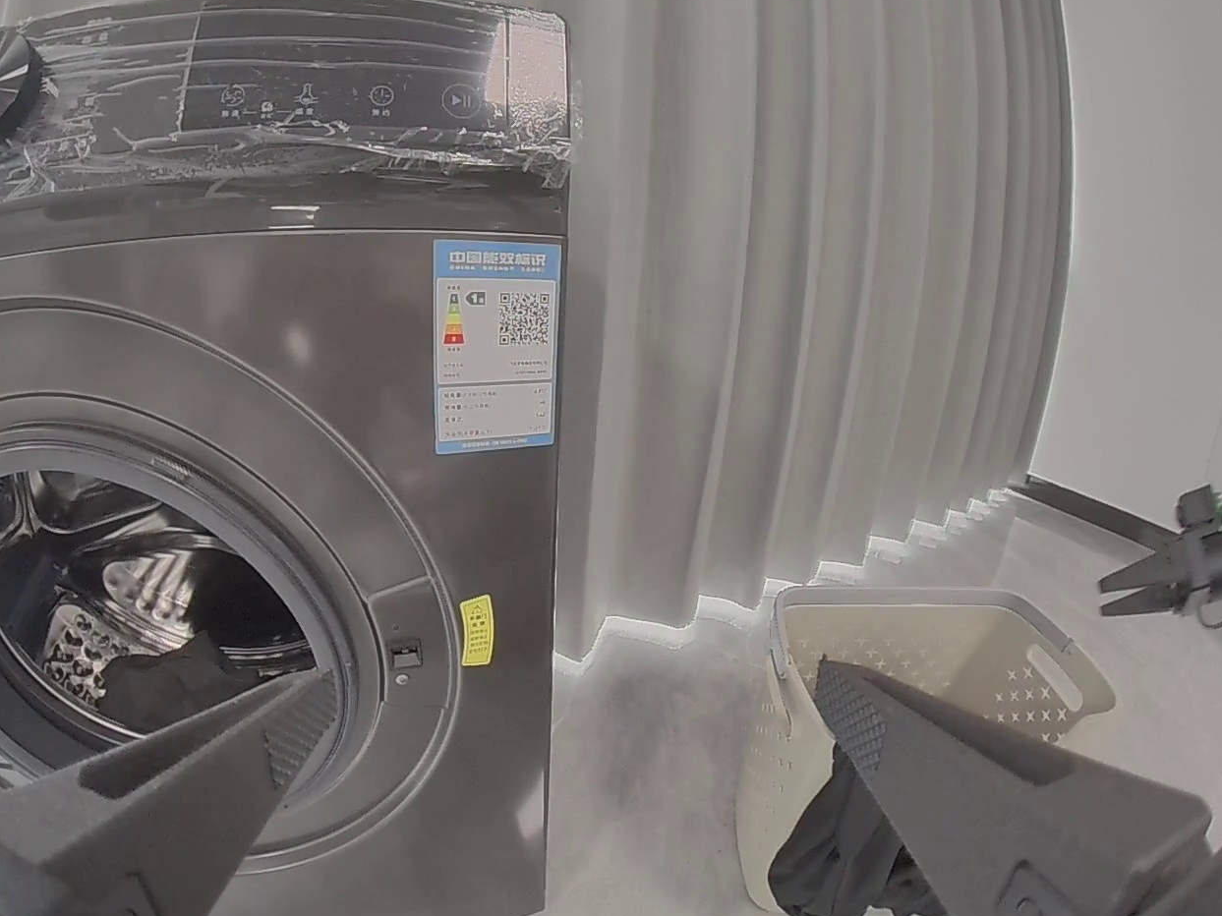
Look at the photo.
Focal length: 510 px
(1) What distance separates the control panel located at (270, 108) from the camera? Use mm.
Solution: approx. 187 mm
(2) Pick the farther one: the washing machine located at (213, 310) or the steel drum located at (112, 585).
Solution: the steel drum
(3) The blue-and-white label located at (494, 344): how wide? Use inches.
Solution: approx. 2.6 in
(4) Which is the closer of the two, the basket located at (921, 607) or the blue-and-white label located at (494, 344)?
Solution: the blue-and-white label
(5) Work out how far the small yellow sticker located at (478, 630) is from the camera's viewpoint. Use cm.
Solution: approx. 30.6 cm
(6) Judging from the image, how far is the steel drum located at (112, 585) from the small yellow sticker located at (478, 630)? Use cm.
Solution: approx. 52.2 cm
